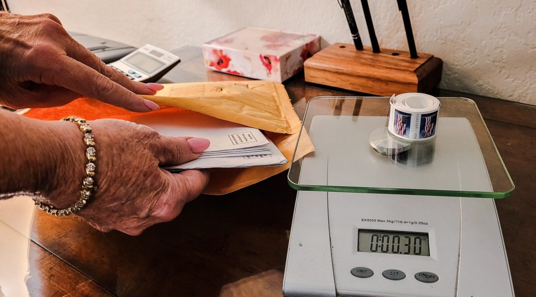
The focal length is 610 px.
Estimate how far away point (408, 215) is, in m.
0.513
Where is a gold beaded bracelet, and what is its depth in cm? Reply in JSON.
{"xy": [86, 180], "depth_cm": 48.5}
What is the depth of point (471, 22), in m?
0.700
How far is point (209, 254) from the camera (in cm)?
53.2
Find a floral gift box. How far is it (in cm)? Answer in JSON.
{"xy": [260, 53], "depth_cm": 76.4}
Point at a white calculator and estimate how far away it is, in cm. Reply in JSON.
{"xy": [146, 64], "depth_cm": 80.2}
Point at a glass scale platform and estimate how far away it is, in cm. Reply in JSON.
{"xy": [404, 170], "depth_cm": 51.1}
